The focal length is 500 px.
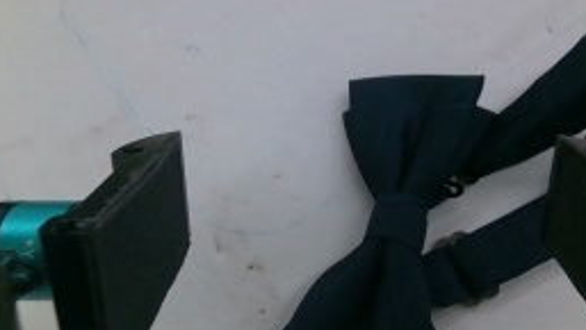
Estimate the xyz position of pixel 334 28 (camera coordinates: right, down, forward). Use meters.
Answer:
(0.018, -0.059, 0.209)

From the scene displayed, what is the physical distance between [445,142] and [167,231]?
0.336 ft

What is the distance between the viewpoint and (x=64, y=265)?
6.9 cm

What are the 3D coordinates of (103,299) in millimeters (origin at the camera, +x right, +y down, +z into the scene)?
(-26, 19, 71)

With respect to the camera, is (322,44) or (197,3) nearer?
(322,44)

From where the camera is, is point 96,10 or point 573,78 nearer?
point 573,78

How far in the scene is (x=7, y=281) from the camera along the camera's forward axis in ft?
0.212

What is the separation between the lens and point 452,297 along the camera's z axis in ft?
0.500

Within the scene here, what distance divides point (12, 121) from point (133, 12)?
0.231 ft

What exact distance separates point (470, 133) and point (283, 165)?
0.067 metres

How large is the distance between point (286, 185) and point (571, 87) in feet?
0.324

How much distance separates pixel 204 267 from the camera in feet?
0.560

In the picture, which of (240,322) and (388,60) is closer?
(240,322)

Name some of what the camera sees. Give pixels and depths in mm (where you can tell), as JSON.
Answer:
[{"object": "navy bow tie", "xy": [402, 242]}, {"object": "neck strap", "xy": [575, 110], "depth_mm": 148}]

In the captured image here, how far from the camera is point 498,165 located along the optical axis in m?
0.167

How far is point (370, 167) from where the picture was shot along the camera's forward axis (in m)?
0.168

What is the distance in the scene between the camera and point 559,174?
0.312ft

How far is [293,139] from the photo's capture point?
18.8 cm
